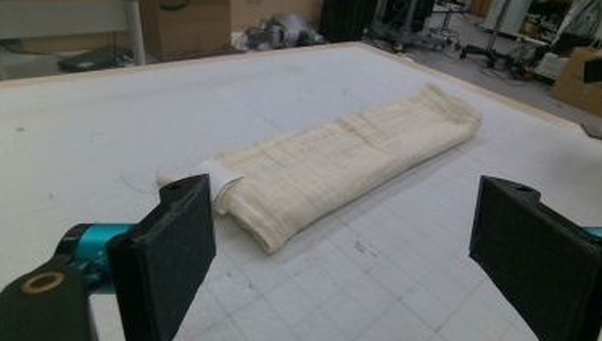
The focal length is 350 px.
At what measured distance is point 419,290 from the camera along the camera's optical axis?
19.9cm

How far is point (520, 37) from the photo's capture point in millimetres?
3510

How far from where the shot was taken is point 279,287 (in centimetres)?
19.1

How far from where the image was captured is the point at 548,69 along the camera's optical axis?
2.966 metres

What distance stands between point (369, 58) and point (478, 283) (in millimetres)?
460

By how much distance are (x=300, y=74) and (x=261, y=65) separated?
0.057m

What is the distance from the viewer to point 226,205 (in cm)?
21.8

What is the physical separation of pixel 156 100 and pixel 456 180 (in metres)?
0.301

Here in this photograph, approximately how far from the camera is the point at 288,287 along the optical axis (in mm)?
191

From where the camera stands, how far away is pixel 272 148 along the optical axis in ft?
0.875

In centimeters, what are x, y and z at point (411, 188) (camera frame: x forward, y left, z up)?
(28.3, -9.0, -1.5)

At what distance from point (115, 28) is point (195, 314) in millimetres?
1969

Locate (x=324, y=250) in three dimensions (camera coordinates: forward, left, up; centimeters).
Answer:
(21.7, -1.5, -5.0)

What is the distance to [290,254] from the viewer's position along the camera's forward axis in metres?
0.210

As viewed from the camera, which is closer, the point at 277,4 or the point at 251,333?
the point at 251,333

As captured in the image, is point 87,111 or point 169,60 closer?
point 87,111

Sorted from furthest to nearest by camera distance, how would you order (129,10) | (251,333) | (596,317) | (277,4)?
(277,4)
(129,10)
(251,333)
(596,317)

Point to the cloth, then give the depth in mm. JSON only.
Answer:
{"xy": [346, 168], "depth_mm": 260}
